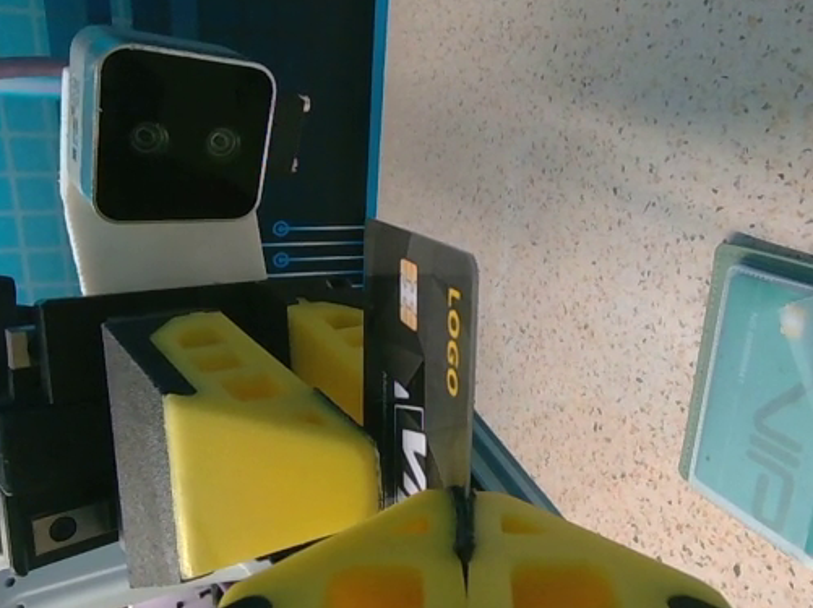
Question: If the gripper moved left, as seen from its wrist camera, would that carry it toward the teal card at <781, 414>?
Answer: no

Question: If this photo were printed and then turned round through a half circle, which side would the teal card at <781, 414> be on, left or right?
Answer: left

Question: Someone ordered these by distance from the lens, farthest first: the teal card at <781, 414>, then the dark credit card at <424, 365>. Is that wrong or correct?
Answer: correct

